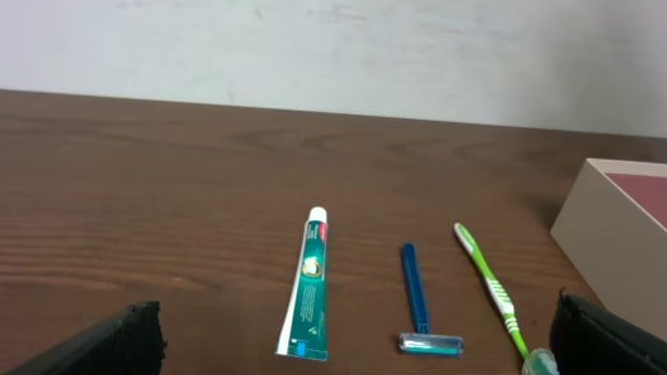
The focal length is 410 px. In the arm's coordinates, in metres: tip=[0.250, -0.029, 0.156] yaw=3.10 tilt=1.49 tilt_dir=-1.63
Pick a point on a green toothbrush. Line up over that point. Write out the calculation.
Green toothbrush: pixel (540, 370)
Where the gripper would land: below the image
Gap right in the image ≈ 0.150 m
Gap up in the image ≈ 0.097 m
Image right, in the arm's axes = (cos(yaw), sin(yaw)) = (cos(3.10), sin(3.10)) = (-0.999, 0.042)
Image up, in the arm's axes = (-sin(yaw), cos(yaw)) = (-0.042, -0.999)
Move = gap right × image right + gap up × image up = 0.150 × (-0.999, 0.042) + 0.097 × (-0.042, -0.999) = (-0.154, -0.091) m
Goal = tip + move = (0.250, -0.029) + (-0.154, -0.091) = (0.096, -0.120) m
Distance to move = √((-0.154)² + (-0.091)²) = 0.179 m
Lined up before moving (within 0.02 m)? 0.179 ≥ 0.02, so no
